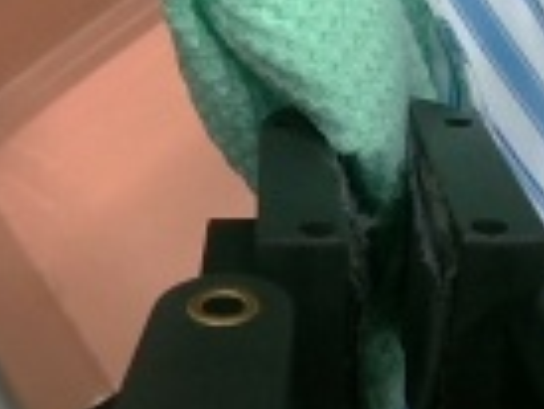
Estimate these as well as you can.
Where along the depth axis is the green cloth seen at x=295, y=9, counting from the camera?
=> 95 mm
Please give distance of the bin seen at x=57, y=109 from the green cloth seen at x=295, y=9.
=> 265 mm
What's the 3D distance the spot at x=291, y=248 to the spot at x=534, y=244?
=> 22 mm
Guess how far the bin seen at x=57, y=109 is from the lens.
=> 344 mm
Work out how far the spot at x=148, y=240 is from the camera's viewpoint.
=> 314 mm
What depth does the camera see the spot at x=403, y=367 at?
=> 101 mm
